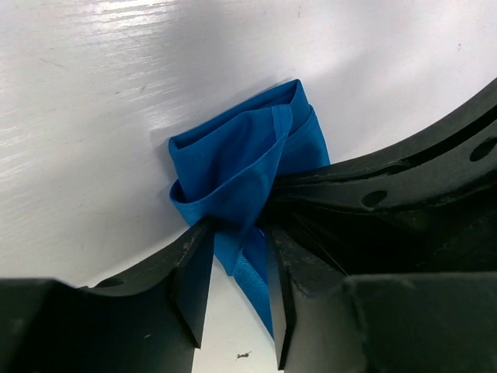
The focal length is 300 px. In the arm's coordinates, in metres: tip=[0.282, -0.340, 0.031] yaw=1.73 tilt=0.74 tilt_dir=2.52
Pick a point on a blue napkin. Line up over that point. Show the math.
Blue napkin: pixel (228, 159)
Spot straight below the gripper: (238, 223)
Gap right in the picture ≈ 0.001 m
Gap up in the picture ≈ 0.030 m
Picture right, in the arm's axes = (cos(yaw), sin(yaw)) = (cos(1.73), sin(1.73)) = (-0.159, 0.987)
Picture up, in the arm's axes = (-sin(yaw), cos(yaw)) = (-0.987, -0.159)
Move = gap right × picture right + gap up × picture up = 0.001 × (-0.159, 0.987) + 0.030 × (-0.987, -0.159) = (-0.030, -0.004) m
Target = tip + move = (0.282, -0.340) + (-0.030, -0.004) = (0.252, -0.344) m
Length of the move = √((-0.030)² + (-0.004)²) = 0.030 m
Already lined up (within 0.02 m)? 0.030 ≥ 0.02, so no
